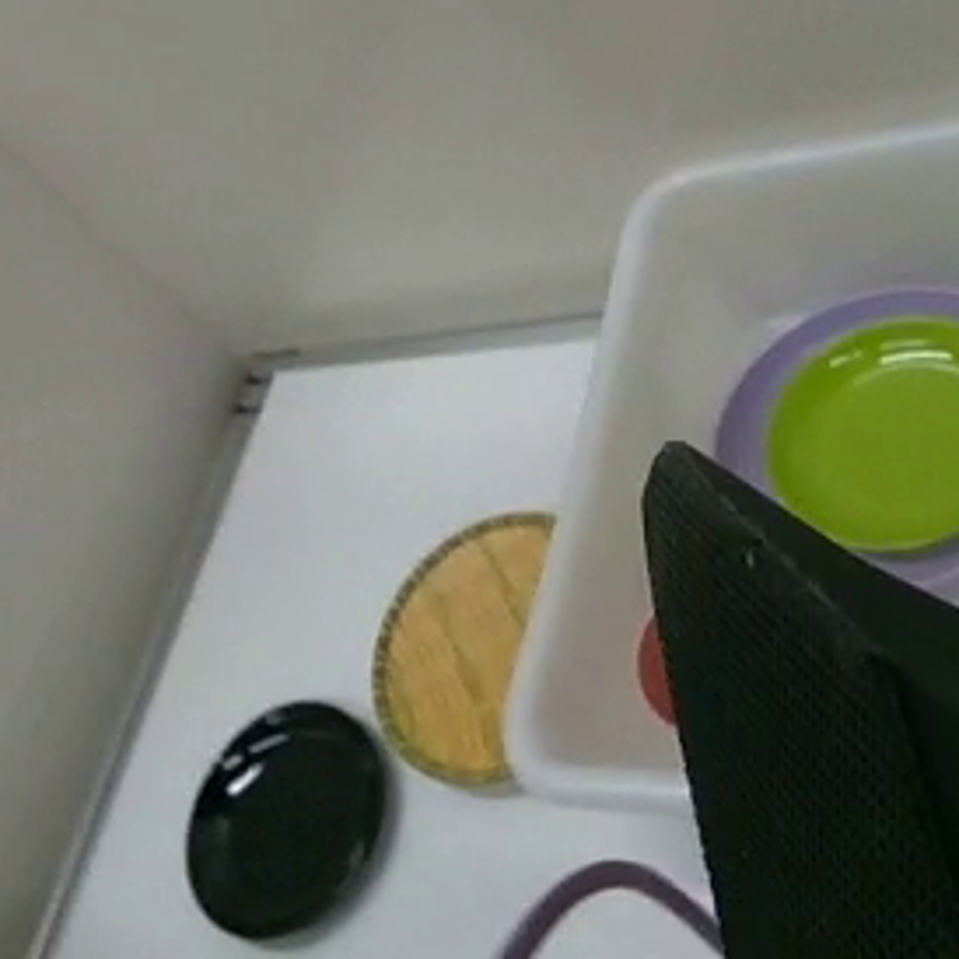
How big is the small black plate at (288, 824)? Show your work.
True size: about 14.7 cm
Opposite edges: (249, 939), (327, 703)
Size in the image = sqrt((327 - 249)^2 + (939 - 703)^2) = 249 px
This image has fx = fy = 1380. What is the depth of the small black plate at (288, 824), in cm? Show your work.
Depth = focal length * true size / size in the image = 1380 * 14.7 / 249 = 81.5 cm
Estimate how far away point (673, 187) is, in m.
0.84
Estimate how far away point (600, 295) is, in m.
0.98
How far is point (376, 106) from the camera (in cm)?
88.3
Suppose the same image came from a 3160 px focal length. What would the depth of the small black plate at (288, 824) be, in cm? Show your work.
Depth = focal length * true size / size in the image = 3160 * 14.7 / 249 = 186.6 cm
